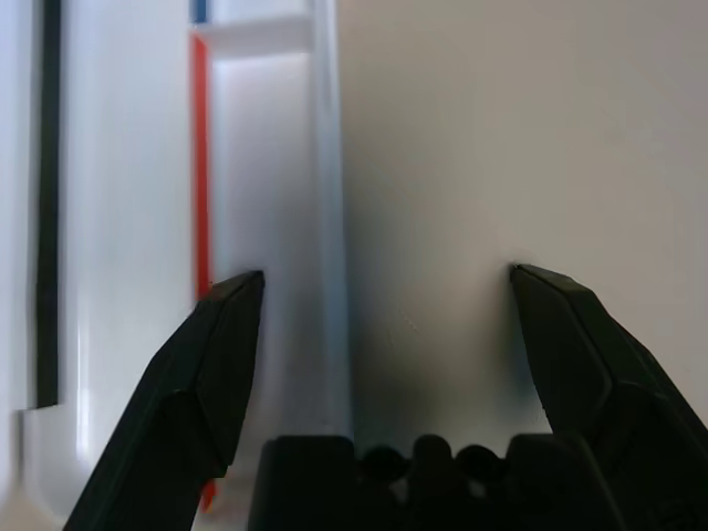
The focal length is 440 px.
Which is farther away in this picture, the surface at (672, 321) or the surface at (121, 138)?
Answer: Depth comparison of the surface at (672, 321) and the surface at (121, 138): the farther is the surface at (121, 138).
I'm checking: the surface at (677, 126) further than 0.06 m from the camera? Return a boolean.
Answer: True
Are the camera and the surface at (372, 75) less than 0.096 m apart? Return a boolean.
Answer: False
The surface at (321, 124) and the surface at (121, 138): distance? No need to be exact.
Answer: Taking depth into account, the surface at (321, 124) and the surface at (121, 138) are 0.06 m apart.
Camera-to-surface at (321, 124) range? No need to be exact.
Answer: The distance from the camera to the surface at (321, 124) is 0.13 m.
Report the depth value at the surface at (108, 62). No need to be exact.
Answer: From where the picture was taken, the surface at (108, 62) is about 0.13 m away.
